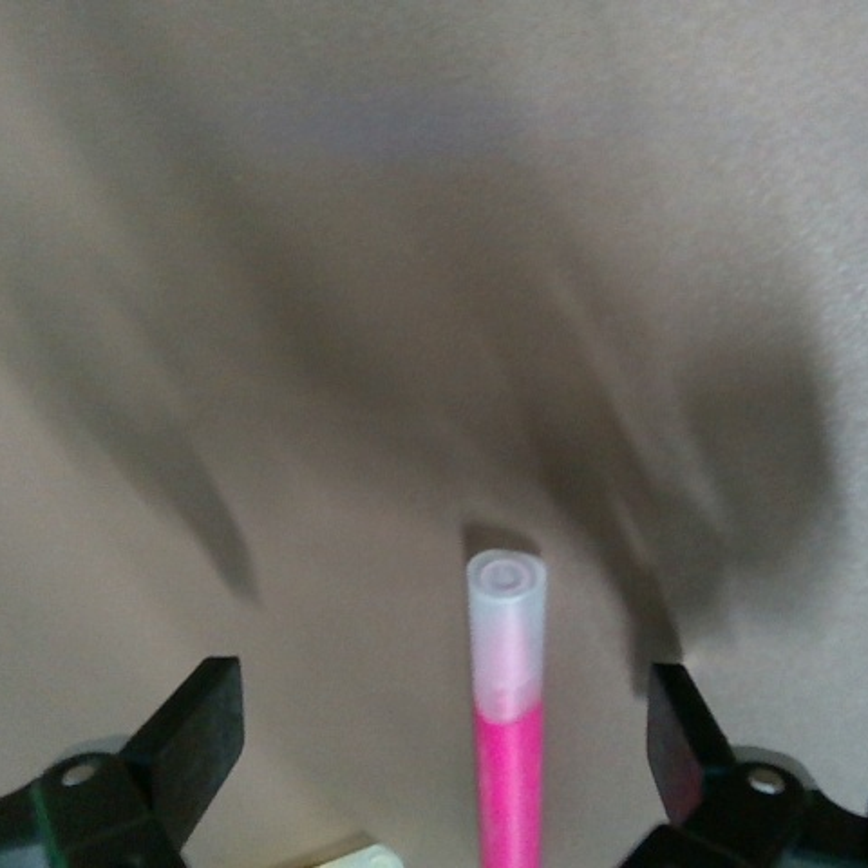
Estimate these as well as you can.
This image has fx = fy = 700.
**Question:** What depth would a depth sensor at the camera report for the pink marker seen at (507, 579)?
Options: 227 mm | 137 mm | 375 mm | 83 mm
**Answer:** 137 mm

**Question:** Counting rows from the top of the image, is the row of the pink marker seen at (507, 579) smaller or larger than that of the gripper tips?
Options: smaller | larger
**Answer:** smaller

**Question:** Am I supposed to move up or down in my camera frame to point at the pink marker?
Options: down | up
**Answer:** up

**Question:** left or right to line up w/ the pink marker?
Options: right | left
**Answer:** right

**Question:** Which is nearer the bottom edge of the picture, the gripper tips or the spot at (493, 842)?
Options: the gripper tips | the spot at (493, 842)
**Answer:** the spot at (493, 842)

